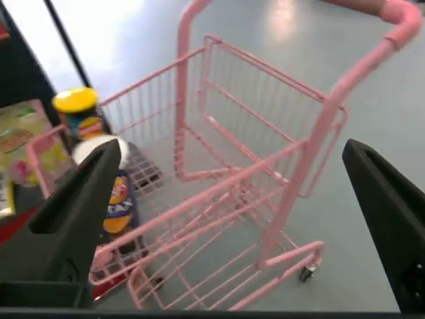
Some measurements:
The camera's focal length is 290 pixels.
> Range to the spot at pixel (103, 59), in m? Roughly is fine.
~2.13 m.
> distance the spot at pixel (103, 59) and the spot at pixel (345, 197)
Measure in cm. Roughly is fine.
~186 cm.
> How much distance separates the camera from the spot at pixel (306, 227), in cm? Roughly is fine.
~116 cm.
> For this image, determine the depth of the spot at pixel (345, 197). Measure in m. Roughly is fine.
~1.23 m.
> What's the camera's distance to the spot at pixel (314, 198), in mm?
~1224 mm.
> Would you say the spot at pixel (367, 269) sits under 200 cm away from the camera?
Yes.
